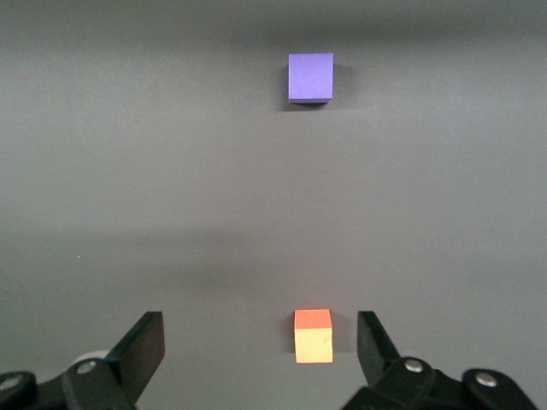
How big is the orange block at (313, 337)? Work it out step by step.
Actual size: about 8.7 cm
Edge pixels: (313, 309), (313, 363)
Size in pixels = 363 - 309 = 54 px
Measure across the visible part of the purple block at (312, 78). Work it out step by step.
Actual size: about 6.3 cm
Edge pixels: (288, 78), (332, 78)
Size in pixels = 332 - 288 = 44 px
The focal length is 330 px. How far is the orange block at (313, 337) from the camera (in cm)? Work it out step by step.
Distance from the camera = focal length * actual size / size in pixels = 330 * 8.7 / 54 = 53.2 cm
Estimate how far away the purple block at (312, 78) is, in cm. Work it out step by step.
Distance from the camera = focal length * actual size / size in pixels = 330 * 6.3 / 44 = 47.2 cm
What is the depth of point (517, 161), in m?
0.52
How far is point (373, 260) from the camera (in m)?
0.57
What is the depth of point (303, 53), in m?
0.51
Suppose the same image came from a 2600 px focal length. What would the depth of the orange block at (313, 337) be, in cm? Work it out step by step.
Distance from the camera = focal length * actual size / size in pixels = 2600 * 8.7 / 54 = 418.9 cm
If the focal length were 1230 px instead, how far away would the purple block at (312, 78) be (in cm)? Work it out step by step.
Distance from the camera = focal length * actual size / size in pixels = 1230 * 6.3 / 44 = 176.1 cm
